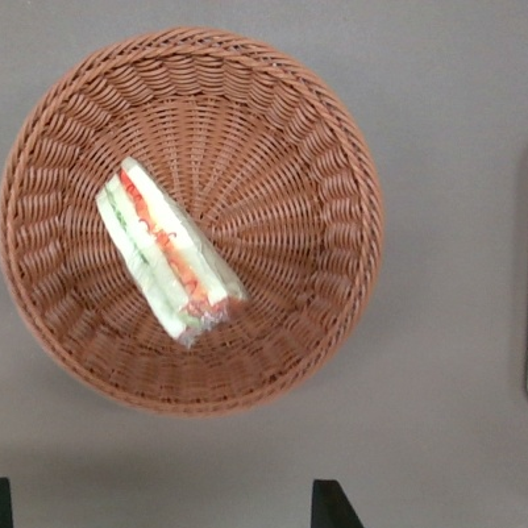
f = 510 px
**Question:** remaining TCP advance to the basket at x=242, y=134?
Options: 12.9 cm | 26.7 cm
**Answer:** 26.7 cm

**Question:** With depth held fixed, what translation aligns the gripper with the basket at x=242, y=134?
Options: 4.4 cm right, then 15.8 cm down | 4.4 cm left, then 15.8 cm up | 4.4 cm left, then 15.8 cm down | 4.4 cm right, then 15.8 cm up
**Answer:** 4.4 cm right, then 15.8 cm up

